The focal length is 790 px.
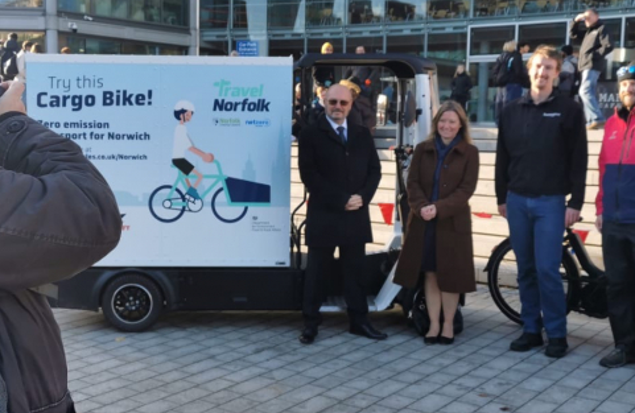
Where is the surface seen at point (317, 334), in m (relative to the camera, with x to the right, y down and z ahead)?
(0.00, 1.11, 6.81)

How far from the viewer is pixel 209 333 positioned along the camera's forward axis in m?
6.86

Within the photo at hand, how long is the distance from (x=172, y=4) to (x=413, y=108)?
24.7 m

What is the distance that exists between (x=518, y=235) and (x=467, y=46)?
54.4ft

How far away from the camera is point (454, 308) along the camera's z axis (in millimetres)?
6678

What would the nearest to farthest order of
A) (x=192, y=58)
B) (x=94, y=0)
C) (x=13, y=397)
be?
(x=13, y=397) → (x=192, y=58) → (x=94, y=0)

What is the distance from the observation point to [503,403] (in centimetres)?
526

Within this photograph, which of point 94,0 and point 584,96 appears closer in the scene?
point 584,96

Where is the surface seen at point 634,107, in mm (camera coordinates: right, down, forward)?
(2312, -723, 5951)

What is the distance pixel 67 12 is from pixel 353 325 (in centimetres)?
2244

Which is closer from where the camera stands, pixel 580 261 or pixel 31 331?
pixel 31 331

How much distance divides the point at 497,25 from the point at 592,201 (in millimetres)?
12717

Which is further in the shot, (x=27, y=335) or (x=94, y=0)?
(x=94, y=0)

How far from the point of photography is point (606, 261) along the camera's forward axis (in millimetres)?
6161

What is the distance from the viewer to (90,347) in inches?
250

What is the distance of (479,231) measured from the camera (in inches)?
393

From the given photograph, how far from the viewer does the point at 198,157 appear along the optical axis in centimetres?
668

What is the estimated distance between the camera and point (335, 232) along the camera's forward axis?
657 centimetres

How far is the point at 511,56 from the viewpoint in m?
12.5

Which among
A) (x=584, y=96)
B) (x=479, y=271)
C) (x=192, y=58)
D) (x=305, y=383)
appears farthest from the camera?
(x=584, y=96)

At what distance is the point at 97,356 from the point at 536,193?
369cm

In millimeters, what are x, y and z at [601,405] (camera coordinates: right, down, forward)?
(1845, 1302, 5255)

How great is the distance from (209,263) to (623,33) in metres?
16.3
